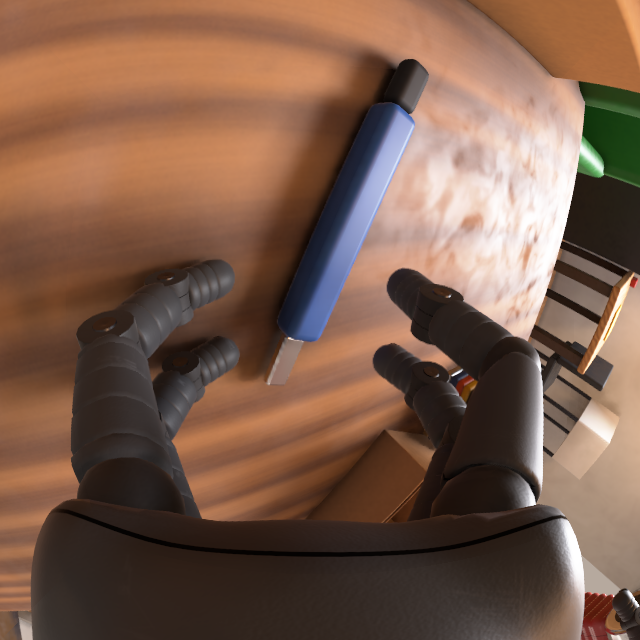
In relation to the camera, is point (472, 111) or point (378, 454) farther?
point (378, 454)

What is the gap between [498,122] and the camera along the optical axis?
0.177 metres

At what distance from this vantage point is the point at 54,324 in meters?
0.100

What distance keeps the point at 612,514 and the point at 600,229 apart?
2.889m

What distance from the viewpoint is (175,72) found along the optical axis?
83mm

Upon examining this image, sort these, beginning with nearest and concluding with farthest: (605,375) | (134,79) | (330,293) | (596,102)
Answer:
(134,79), (330,293), (596,102), (605,375)

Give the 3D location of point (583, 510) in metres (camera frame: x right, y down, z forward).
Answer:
(2.839, 2.052, 2.229)

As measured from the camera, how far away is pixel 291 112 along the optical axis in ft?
0.373

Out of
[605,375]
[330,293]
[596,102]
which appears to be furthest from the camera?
[605,375]

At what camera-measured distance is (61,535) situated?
0.023 m

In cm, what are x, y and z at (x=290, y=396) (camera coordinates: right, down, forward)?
(-1.8, 4.6, 19.1)

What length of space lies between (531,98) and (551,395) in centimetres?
336.4

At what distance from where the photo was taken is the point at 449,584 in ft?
0.078

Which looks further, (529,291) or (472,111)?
(529,291)

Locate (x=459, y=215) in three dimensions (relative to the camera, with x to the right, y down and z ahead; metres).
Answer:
(0.094, -0.071, 0.197)

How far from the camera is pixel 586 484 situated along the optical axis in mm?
2230

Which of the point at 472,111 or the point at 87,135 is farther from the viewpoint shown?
the point at 472,111

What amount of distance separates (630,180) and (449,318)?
1183 millimetres

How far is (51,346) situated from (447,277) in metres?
0.240

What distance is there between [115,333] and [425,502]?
9.4cm

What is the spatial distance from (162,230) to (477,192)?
0.199 metres

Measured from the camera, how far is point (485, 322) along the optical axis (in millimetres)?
88

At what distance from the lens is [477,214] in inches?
8.18
